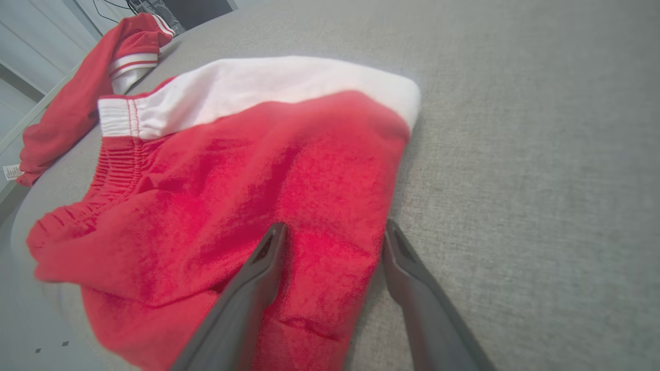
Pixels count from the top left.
Ranking the spot at (402, 14) and the spot at (540, 83) by distance from the camera, which comes out farther? the spot at (402, 14)
Find the depth of the spot at (565, 32). Give it in mm. about 107 millimetres
From this vantage point, how far off is the spot at (477, 251) (mm)? about 85 millimetres
Relative to the spot at (391, 289), how far back does the spot at (423, 96) sit (mm)? about 37 millimetres
Depth to the spot at (507, 216), please. Give it in mm. about 85 millimetres
How far would I have to move to get from the spot at (565, 32) to the spot at (507, 216) in a straight line (mm)? about 96 millimetres
